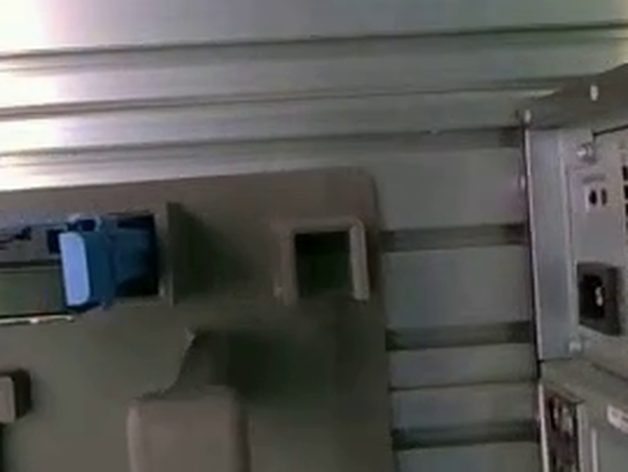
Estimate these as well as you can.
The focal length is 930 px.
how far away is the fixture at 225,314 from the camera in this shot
Close to 36.4 centimeters.
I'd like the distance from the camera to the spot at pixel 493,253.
37.7 centimeters or so.
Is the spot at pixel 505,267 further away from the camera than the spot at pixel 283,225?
Yep
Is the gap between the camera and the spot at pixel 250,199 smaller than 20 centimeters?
Nope
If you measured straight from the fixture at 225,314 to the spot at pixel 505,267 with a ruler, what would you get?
Around 11.4 centimeters, point to point.
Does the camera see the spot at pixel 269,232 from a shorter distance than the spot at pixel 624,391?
Nope
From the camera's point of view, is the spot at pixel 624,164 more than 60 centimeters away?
Nope
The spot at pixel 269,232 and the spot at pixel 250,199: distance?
~1.5 centimeters
